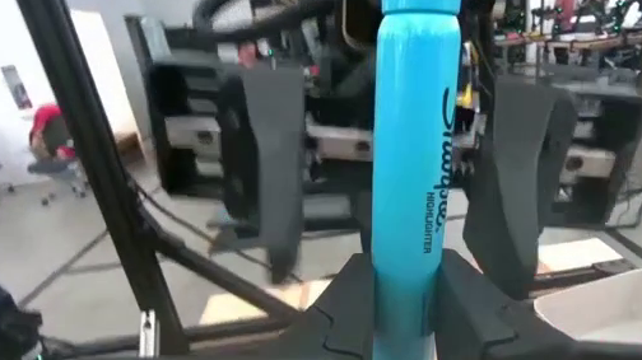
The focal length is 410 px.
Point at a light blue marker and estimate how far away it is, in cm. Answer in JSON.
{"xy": [418, 36], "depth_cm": 7.6}
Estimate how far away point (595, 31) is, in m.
4.189
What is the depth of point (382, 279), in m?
0.094
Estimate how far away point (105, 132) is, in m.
0.500
